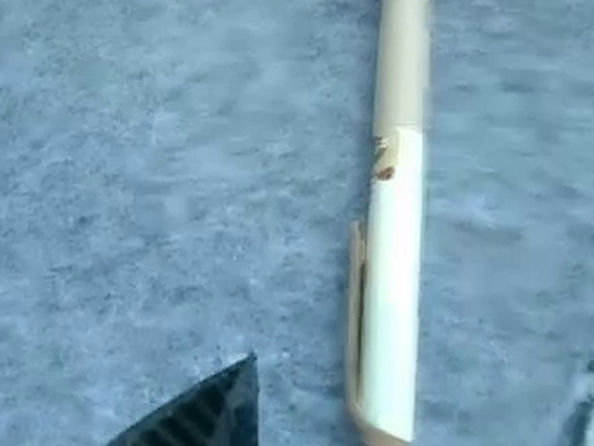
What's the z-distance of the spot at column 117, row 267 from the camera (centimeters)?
~18 cm.
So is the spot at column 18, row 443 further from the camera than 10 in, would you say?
Nope.
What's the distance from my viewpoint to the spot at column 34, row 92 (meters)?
~0.20 m.
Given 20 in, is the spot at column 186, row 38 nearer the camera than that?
Yep.
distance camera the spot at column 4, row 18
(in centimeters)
~21 cm.
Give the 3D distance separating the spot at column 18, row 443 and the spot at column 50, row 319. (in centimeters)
~3 cm.
